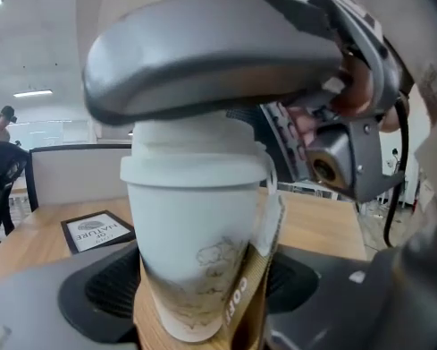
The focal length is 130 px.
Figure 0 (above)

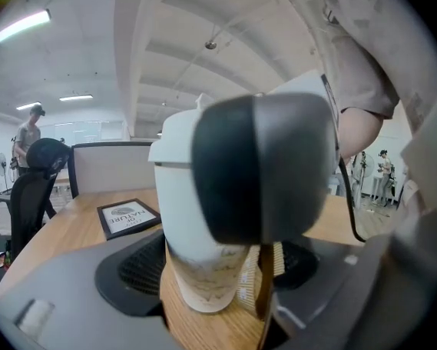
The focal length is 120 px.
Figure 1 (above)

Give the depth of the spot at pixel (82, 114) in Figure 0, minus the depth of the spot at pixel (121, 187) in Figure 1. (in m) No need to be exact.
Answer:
2.57 m
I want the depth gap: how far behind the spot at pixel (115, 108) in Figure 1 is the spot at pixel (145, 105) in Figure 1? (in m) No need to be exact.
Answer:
1.31 m
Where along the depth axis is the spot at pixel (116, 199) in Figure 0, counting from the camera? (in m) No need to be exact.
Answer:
0.50 m
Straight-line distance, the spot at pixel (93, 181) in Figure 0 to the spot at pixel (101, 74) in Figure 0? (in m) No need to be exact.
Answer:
0.59 m
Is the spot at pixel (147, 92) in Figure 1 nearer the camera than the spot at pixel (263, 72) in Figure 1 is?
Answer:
nope
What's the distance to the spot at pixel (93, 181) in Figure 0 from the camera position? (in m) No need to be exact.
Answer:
0.45 m
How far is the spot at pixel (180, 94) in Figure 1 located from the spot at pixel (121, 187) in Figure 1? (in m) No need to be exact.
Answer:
5.35 m
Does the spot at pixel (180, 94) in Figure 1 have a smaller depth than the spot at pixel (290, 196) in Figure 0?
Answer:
nope
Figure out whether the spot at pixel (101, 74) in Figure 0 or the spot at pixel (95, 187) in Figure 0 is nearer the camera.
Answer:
the spot at pixel (101, 74) in Figure 0
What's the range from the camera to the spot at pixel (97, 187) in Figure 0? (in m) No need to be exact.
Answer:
0.46 m
